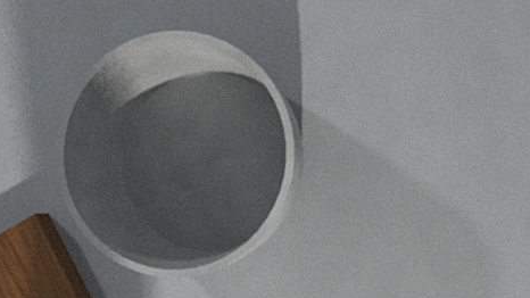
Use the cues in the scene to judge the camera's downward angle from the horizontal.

About 79 deg

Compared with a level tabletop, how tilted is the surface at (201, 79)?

About 1 deg

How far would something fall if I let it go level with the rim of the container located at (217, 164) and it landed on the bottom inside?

About 75 mm

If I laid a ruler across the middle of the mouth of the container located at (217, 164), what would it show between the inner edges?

About 128 mm

